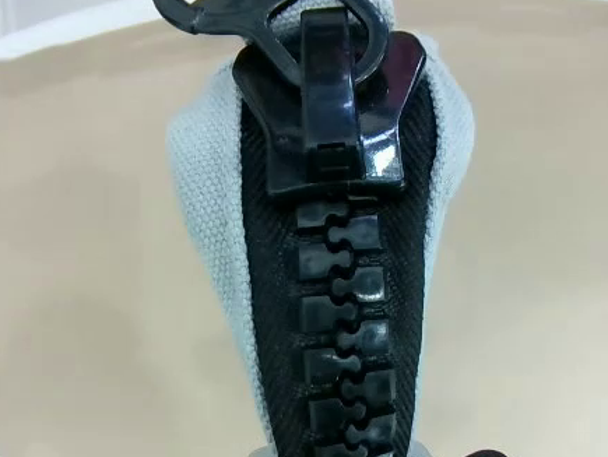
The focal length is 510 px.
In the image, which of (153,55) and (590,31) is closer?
(153,55)

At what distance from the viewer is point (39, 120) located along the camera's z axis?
0.26m

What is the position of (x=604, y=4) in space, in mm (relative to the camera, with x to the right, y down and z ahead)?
(202, -159, 283)

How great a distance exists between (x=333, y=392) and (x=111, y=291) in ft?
0.81

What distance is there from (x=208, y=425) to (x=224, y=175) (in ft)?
0.91

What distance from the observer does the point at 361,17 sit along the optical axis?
0.269ft

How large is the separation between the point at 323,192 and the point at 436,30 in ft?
0.80

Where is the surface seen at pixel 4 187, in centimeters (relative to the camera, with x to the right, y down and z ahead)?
(-17.8, -2.7, 26.7)

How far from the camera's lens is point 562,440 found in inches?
14.10

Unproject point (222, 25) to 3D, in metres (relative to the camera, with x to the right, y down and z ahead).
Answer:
(-0.014, -0.035, 0.083)

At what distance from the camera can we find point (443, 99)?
0.08 metres

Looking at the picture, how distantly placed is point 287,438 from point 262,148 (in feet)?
0.15

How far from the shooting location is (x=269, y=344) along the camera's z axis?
0.08 meters

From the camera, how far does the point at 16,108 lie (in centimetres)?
25.9

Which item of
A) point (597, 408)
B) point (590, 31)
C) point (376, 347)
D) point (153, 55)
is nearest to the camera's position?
point (376, 347)

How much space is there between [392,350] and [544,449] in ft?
1.23

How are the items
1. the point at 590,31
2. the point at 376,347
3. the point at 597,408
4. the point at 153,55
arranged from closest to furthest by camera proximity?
the point at 376,347 → the point at 153,55 → the point at 590,31 → the point at 597,408

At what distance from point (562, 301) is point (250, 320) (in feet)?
1.03

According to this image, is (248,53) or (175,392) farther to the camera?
(175,392)

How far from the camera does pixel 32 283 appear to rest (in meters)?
0.28

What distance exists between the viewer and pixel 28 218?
10.77 inches

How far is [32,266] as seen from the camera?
280mm

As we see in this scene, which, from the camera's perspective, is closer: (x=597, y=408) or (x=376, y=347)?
(x=376, y=347)
